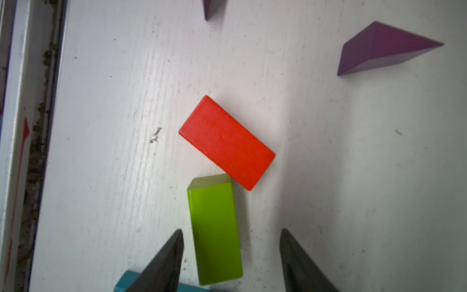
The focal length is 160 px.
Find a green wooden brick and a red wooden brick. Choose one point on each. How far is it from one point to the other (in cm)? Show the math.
Green wooden brick: pixel (211, 202), depth ~ 10.7 cm
Red wooden brick: pixel (211, 130), depth ~ 10.5 cm
Gap in the image plane ~ 4.4 cm
Depth gap = 10.7 - 10.5 = 0.2 cm
Distance = sqrt(gap in the image plane**2 + depth gap**2) = sqrt(4.4**2 + 0.2**2) = 4.4 cm
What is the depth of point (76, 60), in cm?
12.2
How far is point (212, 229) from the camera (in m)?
0.108
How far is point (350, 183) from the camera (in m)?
0.147
